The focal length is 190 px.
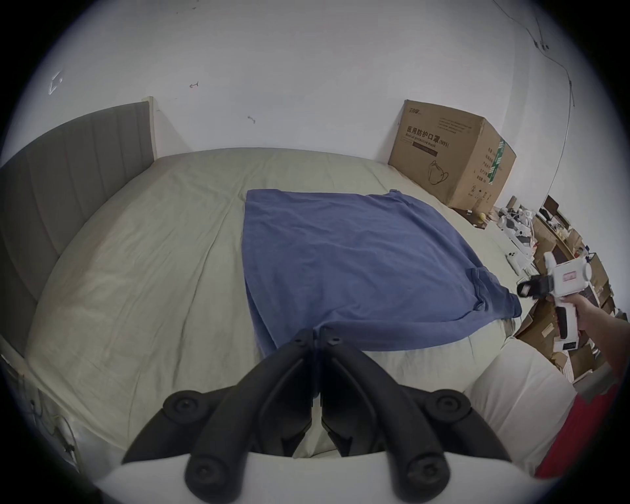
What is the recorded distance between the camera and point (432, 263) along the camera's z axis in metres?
0.362

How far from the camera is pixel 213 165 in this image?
24.71 inches

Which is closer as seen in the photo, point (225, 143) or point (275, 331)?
point (275, 331)

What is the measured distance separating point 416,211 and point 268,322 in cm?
54.6

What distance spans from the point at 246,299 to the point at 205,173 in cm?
56.4

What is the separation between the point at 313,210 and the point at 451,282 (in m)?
0.358

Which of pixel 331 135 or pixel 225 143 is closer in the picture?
pixel 225 143

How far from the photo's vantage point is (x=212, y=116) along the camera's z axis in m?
0.728

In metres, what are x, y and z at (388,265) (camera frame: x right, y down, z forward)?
(0.135, 0.024, 0.331)

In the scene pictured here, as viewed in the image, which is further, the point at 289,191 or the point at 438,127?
the point at 438,127

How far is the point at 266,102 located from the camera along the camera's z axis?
765 mm

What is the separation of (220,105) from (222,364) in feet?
3.683

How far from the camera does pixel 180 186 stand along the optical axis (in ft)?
1.536

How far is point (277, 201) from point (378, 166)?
83.1 centimetres

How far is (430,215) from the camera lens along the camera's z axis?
0.536 metres

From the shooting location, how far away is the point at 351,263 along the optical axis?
32.1 centimetres

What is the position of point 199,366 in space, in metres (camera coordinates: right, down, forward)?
(-0.132, 0.129, 0.160)

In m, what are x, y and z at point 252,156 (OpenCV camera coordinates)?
(-0.294, -0.450, 0.764)

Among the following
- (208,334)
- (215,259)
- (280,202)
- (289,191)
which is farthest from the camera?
(289,191)

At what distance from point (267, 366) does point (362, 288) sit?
237mm

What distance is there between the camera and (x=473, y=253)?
409 mm

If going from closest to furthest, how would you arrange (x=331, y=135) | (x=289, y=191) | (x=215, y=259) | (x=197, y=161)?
1. (x=215, y=259)
2. (x=289, y=191)
3. (x=197, y=161)
4. (x=331, y=135)

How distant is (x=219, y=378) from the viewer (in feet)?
0.514
